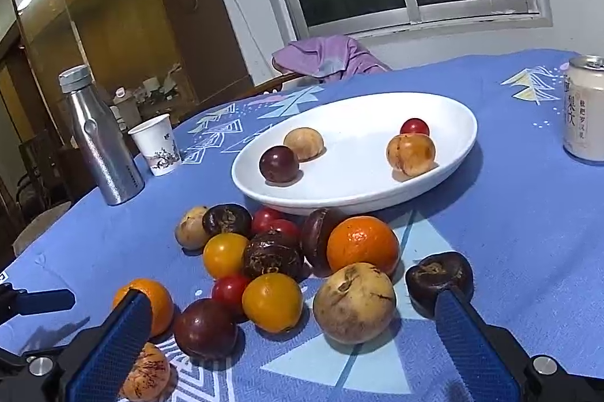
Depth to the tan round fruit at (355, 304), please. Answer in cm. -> 17.5 cm.
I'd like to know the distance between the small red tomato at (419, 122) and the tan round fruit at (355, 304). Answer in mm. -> approx 234 mm
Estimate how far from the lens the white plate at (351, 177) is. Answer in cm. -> It's 34.6 cm away.
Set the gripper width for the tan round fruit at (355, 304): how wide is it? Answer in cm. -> 4.5 cm, roughly.
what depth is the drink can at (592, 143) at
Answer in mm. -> About 235 mm from the camera.
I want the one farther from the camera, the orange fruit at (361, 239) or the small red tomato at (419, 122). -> The small red tomato lies farther out.
